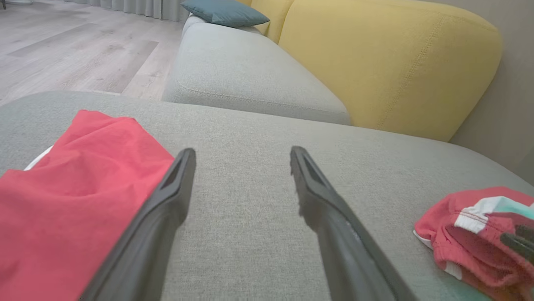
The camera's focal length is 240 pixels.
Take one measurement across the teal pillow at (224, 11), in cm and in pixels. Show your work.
Real size ≈ 63.1 cm
Edge pixels: (182, 3), (268, 20)
Size in pixels = √((268 − 182)² + (20 − 3)²) = 88 px
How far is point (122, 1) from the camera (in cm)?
318.4
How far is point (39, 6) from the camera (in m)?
2.490
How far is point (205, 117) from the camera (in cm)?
41.5
